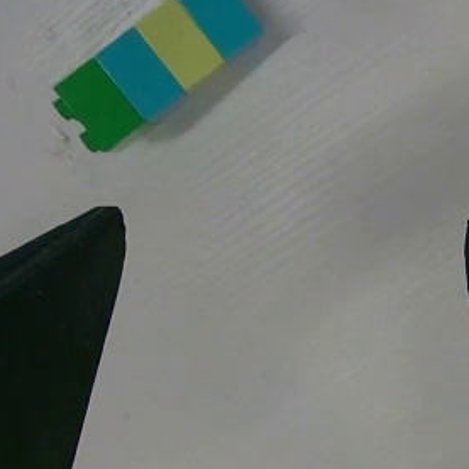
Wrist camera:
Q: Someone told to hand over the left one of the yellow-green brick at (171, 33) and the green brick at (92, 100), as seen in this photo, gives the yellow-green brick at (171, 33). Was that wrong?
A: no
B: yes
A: B
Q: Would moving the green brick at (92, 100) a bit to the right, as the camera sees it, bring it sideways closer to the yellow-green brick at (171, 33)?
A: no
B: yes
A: B
